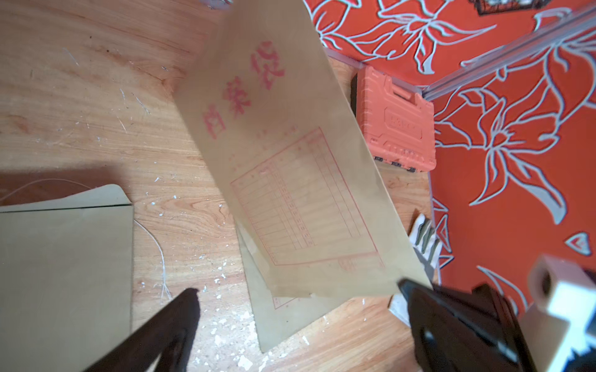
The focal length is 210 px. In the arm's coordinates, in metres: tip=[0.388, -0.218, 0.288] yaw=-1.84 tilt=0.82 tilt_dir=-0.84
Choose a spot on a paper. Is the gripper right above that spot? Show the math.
Paper: at (264, 106)
Spot straight below the gripper: (215, 246)
Offset right in the picture ≈ 0.014 m
Offset up in the picture ≈ 0.142 m
Picture right, in the arm's axes = (cos(yaw), sin(yaw)) = (cos(-1.84), sin(-1.84)) = (-0.266, -0.964)
Picture up, in the arm's axes = (-sin(yaw), cos(yaw)) = (0.964, -0.266)
Move = offset right · picture right + offset up · picture up = 0.014 · (-0.266, -0.964) + 0.142 · (0.964, -0.266) = (0.133, -0.051) m
Target = tip + move = (0.388, -0.218) + (0.133, -0.051) = (0.521, -0.269) m
Length of the move = √(0.133² + (-0.051)²) = 0.142 m
Lined up (within 0.02 m)? 0.142 ≥ 0.02, so no
